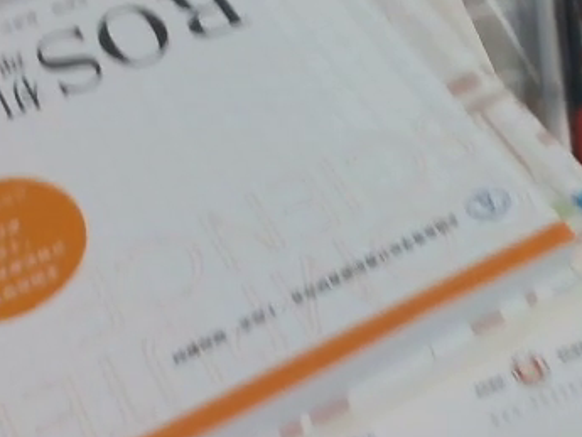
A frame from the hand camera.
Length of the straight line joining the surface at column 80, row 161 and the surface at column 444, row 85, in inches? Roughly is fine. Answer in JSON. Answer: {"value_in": 5}
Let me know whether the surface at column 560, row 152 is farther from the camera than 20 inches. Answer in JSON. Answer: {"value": false}
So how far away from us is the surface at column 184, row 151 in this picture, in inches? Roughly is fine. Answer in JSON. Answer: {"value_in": 13}
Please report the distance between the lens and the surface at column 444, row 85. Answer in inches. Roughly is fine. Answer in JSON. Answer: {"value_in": 14}
